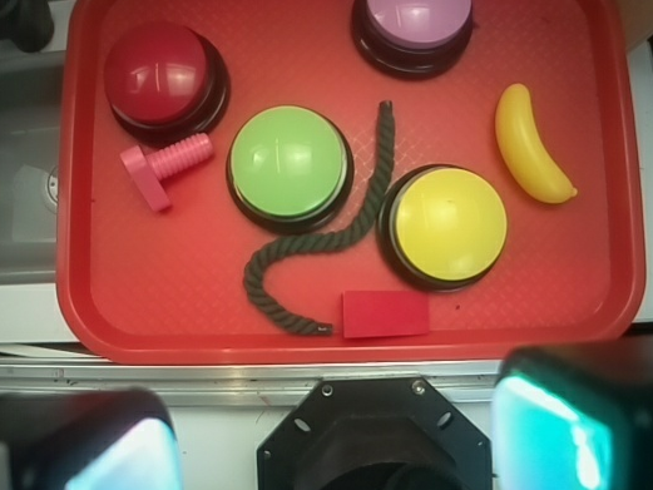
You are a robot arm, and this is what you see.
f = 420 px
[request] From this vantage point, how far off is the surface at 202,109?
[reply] 0.294m
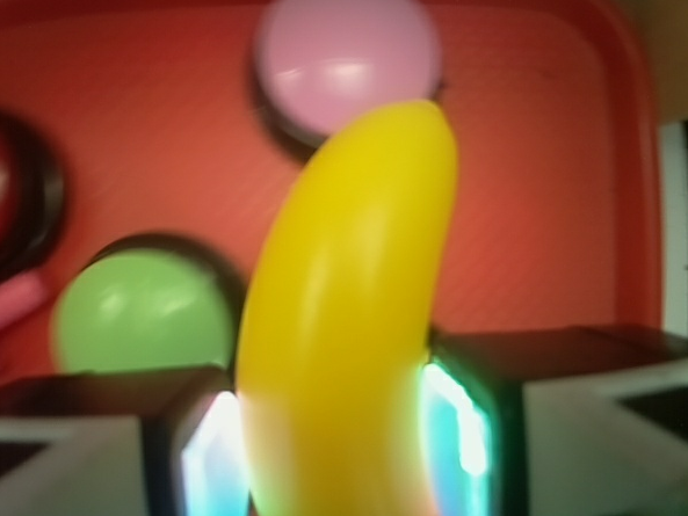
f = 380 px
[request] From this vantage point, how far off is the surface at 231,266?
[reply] 0.176m
